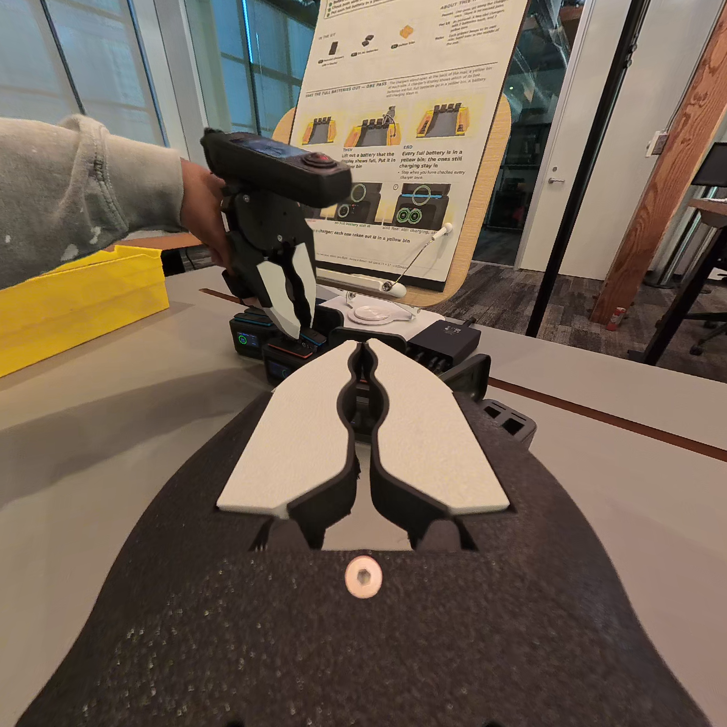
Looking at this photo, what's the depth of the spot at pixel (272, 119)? 4409 mm.
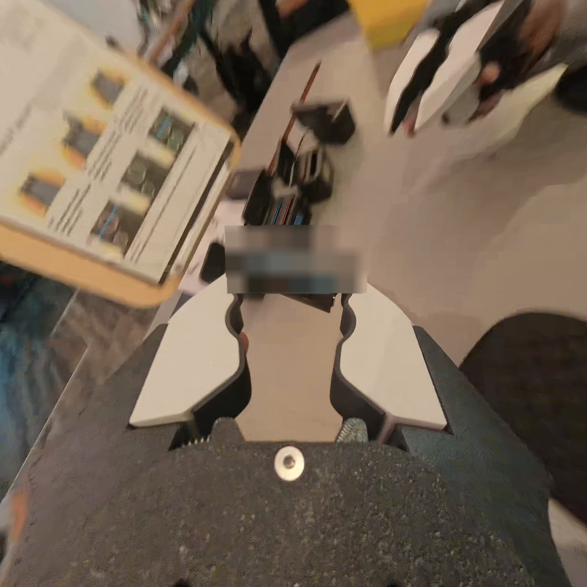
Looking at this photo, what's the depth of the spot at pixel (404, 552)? 39 mm.
